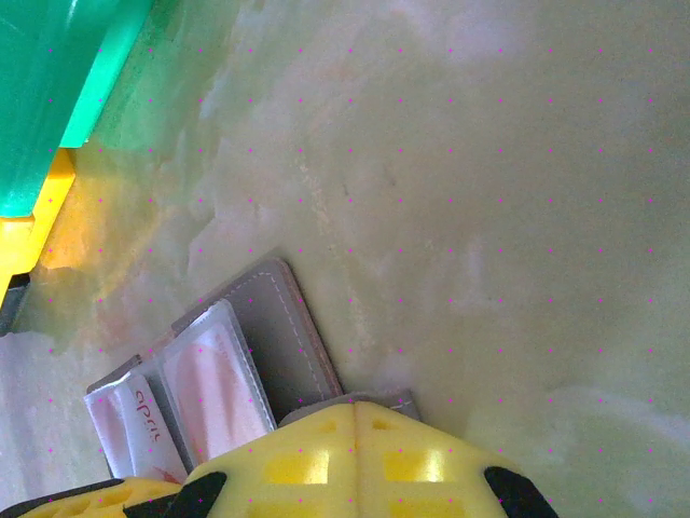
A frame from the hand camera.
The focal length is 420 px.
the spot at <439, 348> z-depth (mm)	82
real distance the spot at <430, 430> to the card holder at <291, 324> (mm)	44
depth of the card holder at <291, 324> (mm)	106
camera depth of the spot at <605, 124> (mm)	59
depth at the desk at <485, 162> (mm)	71
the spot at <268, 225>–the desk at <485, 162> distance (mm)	58
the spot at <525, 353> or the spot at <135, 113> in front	spot at <525, 353>
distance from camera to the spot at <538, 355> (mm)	70
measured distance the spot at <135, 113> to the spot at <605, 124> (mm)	141
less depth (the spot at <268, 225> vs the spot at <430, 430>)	spot at <430, 430>
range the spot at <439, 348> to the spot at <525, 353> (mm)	17
